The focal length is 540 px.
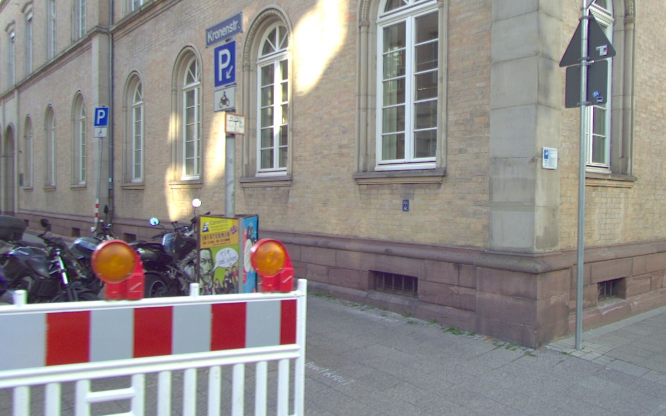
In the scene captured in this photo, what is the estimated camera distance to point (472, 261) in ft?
20.2

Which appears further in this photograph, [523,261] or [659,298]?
[659,298]

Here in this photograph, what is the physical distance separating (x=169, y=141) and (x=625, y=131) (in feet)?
29.4

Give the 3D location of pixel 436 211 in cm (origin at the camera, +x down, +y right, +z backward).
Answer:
(4, 126, -667)

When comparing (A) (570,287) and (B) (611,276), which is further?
(B) (611,276)

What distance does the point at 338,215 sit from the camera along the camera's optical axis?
26.2 feet

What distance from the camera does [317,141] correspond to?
832 cm

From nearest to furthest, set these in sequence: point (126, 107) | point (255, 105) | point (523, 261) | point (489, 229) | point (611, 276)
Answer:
point (523, 261), point (489, 229), point (611, 276), point (255, 105), point (126, 107)

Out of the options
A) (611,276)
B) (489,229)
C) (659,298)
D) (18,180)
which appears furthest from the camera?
(18,180)

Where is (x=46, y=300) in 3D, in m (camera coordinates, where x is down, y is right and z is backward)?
(0.96, -3.06, -5.67)

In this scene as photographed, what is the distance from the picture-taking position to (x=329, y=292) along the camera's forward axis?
7866mm

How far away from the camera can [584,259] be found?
550 cm

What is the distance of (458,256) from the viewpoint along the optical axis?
6.33m

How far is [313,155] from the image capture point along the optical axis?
8387 mm

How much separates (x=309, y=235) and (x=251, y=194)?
5.77 ft

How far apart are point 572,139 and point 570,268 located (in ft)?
4.64

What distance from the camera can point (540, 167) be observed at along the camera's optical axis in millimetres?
5622

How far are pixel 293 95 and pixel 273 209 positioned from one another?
1.87 meters

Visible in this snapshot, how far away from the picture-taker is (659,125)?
25.9 ft

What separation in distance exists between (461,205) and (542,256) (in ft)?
3.66

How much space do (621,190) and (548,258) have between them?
2254 millimetres

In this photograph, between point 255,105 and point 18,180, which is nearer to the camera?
point 255,105

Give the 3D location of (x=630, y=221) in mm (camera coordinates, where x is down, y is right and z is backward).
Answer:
(178, 3970, -7349)
